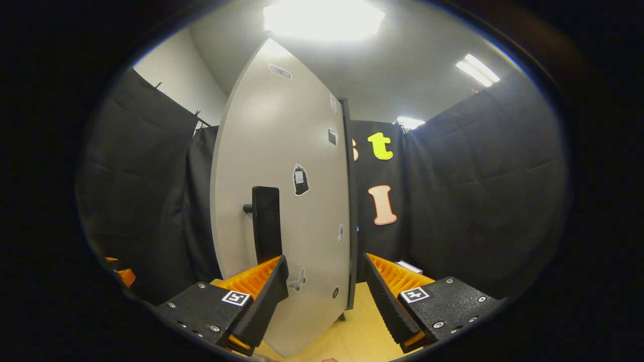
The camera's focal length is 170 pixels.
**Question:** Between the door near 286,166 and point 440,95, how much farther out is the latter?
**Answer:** 134.1 centimetres

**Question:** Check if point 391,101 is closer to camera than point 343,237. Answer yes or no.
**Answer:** No

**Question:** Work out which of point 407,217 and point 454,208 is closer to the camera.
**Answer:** Point 454,208

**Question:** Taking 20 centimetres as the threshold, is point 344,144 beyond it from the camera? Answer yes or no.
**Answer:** Yes

